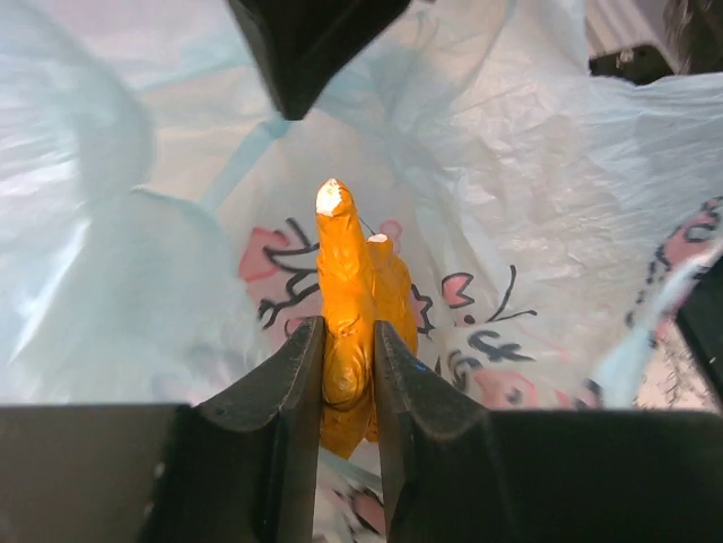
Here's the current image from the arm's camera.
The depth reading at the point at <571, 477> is 31 mm.
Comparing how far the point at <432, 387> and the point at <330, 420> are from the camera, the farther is the point at <330, 420>.
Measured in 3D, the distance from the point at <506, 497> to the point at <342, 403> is 108 mm.
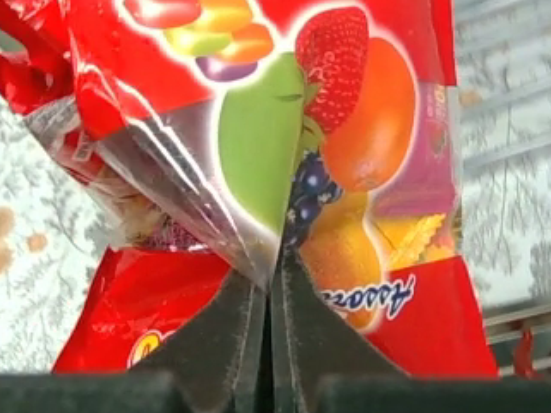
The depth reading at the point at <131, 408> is 34 mm.
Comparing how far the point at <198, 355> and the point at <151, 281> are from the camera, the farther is the point at <151, 281>.
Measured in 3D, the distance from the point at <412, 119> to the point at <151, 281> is 69 mm.
